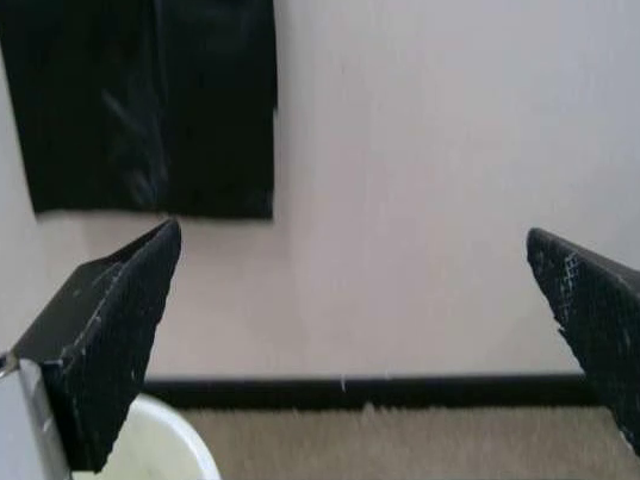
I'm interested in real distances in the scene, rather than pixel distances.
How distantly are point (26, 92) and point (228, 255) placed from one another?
0.965 ft

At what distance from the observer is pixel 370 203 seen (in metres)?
0.554

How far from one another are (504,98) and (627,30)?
0.154m

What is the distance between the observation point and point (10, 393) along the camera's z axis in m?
0.061

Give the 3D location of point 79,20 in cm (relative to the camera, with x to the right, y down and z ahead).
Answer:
(-28.2, -19.2, 43.4)

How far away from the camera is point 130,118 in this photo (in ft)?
1.495

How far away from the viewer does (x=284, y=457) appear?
0.602 m

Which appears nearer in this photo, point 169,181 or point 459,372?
point 169,181

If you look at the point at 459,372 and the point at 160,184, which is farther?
the point at 459,372

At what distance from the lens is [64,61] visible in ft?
1.452

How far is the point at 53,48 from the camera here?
0.438 meters

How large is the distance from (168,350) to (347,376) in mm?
300

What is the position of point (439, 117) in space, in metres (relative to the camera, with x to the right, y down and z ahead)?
(0.158, -0.122, 0.516)

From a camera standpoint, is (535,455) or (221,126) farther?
(535,455)

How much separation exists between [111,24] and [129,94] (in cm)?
6.1

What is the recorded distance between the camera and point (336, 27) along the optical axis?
479 mm

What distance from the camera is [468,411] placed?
2.173 feet

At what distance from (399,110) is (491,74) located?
0.396ft

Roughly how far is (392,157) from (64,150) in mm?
424

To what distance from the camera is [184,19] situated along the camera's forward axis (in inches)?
16.58

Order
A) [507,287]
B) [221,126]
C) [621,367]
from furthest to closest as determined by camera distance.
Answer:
[507,287] > [221,126] > [621,367]

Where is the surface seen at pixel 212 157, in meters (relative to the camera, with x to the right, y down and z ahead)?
(-0.131, -0.075, 0.466)

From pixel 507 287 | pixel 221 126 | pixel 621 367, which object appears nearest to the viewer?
pixel 621 367
